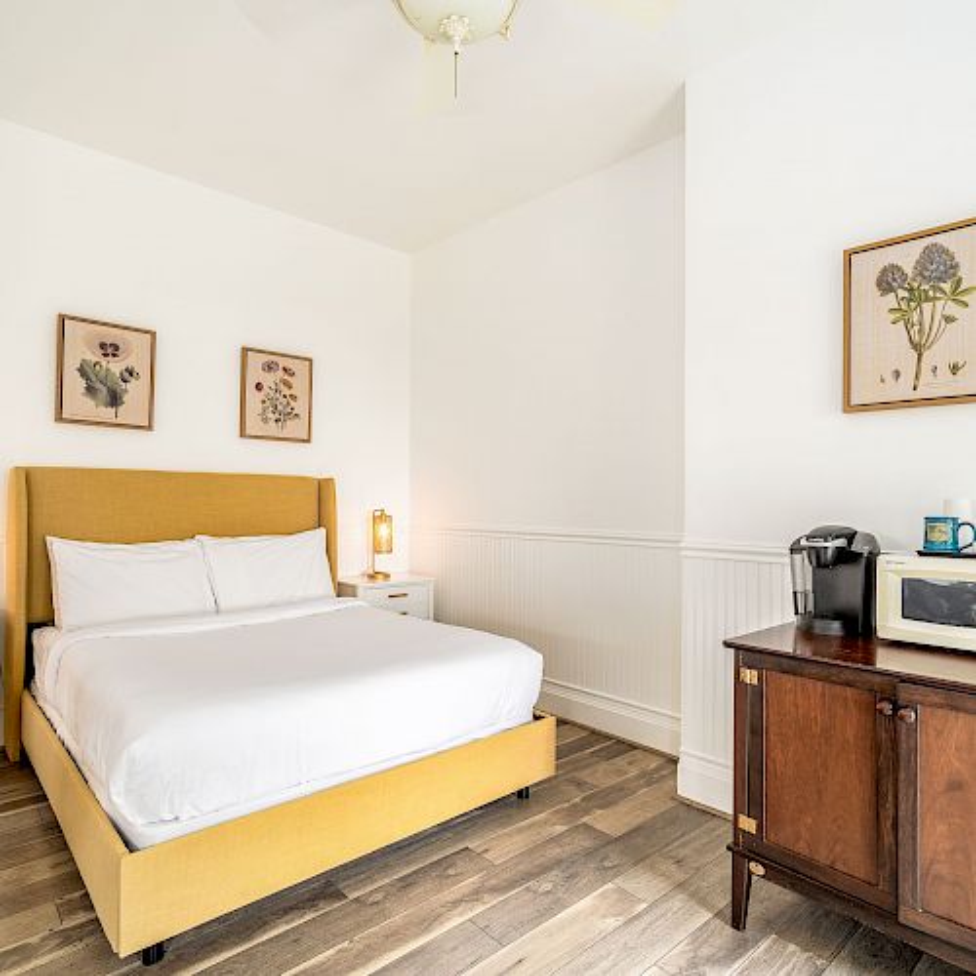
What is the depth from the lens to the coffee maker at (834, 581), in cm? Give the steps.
Edges: (841, 525), (842, 632)
True span parallel to the image plane ≈ 32.1 cm
Span in the image = √((842 - 841)² + (632 - 525)²) = 107 px
Focal length ≈ 680 px
Distance from the camera = focal length · true span / span in the image = 680 · 32.1 / 107 = 204.0 cm
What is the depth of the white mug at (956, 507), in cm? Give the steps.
Edges: (943, 509), (973, 509)
True span parallel to the image plane ≈ 8.5 cm
Span in the image = 973 - 943 = 30 px
Distance from the camera = focal length · true span / span in the image = 680 · 8.5 / 30 = 192.7 cm
